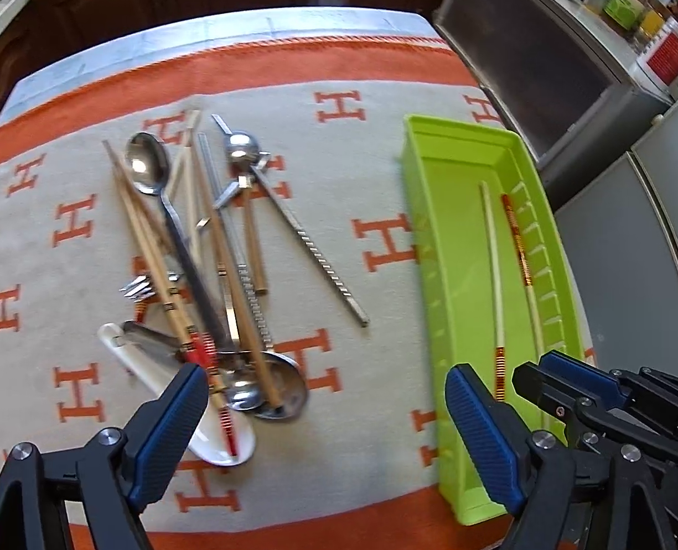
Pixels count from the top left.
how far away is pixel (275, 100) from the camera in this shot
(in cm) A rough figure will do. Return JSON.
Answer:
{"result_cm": 29}
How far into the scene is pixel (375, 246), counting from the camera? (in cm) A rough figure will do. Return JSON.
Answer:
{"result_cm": 25}
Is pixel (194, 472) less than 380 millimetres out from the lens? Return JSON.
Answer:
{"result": true}
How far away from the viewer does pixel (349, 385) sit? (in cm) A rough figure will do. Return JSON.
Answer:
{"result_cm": 22}
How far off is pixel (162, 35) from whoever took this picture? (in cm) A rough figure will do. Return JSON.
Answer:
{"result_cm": 33}
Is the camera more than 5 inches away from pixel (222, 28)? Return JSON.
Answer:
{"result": true}
